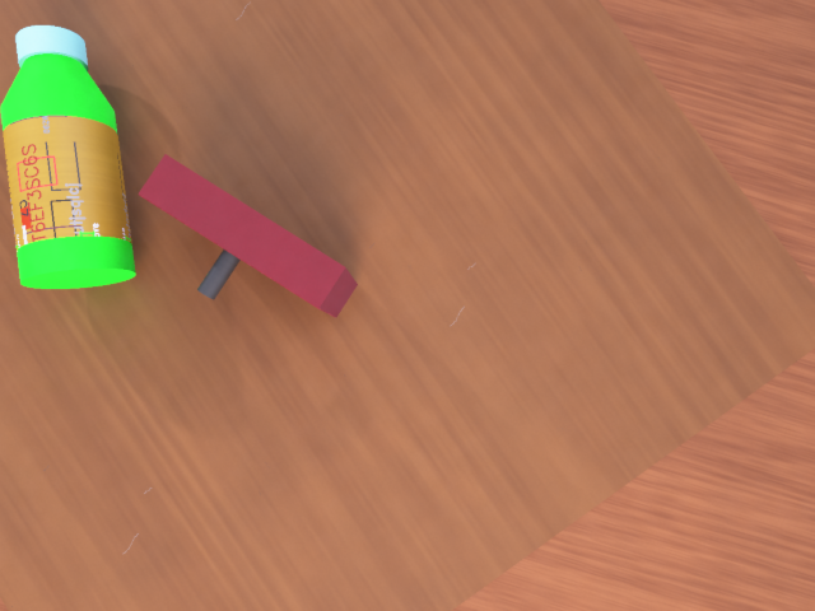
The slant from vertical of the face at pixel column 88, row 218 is 48 degrees.
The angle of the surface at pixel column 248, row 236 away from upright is 90 degrees.
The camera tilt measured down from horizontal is 85 degrees.
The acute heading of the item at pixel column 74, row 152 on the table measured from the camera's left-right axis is 81 degrees.
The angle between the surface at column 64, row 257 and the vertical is 76 degrees.
